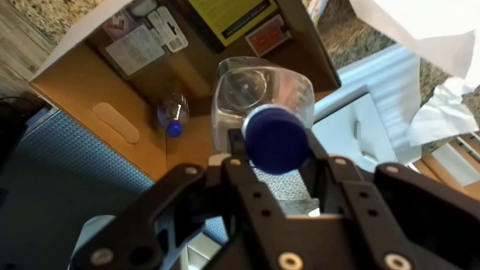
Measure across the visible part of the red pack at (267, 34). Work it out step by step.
True size ~ 6.5 cm
Edges: (261, 24), (276, 47)
Size in the image = sqrt((276 - 261)**2 + (47 - 24)**2) = 27 px
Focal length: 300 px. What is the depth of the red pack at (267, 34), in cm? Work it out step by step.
Distance from the camera = focal length * true size / size in the image = 300 * 6.5 / 27 = 72.2 cm
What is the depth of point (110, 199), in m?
2.234
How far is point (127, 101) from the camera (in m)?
0.670
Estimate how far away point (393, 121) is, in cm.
77.2
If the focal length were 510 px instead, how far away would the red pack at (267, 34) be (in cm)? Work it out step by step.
Distance from the camera = focal length * true size / size in the image = 510 * 6.5 / 27 = 122.8 cm
